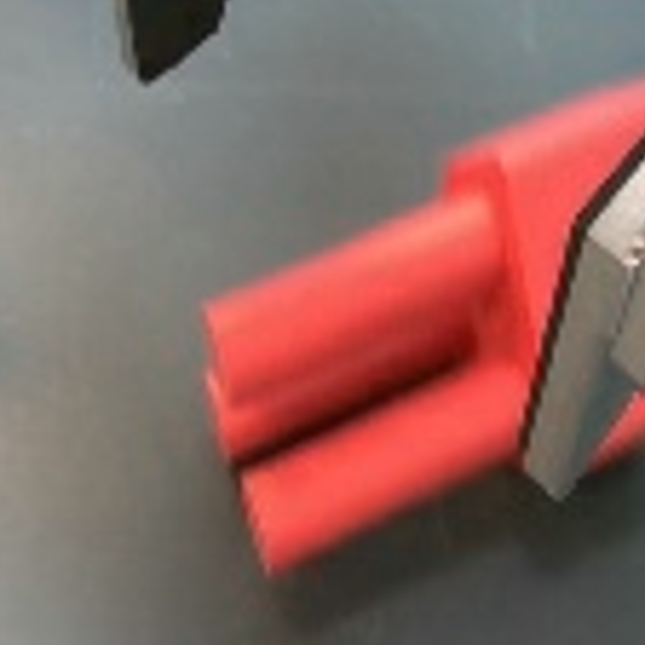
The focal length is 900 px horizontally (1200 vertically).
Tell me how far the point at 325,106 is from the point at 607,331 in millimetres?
155

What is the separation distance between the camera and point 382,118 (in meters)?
0.260

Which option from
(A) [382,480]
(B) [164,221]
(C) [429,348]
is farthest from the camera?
(B) [164,221]

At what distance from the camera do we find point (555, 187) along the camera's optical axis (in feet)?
0.582

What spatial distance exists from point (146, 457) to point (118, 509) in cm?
1.1

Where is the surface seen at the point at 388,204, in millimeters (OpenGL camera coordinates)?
(18, 24, -244)

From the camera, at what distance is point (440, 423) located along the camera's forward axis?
0.181 m

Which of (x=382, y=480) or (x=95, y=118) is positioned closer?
(x=382, y=480)

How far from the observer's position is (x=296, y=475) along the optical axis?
0.175 m

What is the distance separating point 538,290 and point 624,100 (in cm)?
3.4

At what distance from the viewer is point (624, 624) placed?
19.0 cm

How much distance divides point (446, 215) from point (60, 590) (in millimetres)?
98

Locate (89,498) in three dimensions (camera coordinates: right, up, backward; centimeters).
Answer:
(-5.1, -2.9, -19.5)

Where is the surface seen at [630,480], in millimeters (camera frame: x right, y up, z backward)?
(71, -28, -208)

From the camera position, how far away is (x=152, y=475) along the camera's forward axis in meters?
0.199

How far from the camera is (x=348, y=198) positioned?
0.244m

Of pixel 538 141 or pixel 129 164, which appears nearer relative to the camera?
pixel 538 141

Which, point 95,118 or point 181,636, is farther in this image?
point 95,118

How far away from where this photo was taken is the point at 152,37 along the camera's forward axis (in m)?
0.169

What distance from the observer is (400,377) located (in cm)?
20.5

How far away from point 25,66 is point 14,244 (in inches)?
2.07

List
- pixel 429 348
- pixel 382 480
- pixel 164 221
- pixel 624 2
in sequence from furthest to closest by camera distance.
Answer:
pixel 624 2, pixel 164 221, pixel 429 348, pixel 382 480
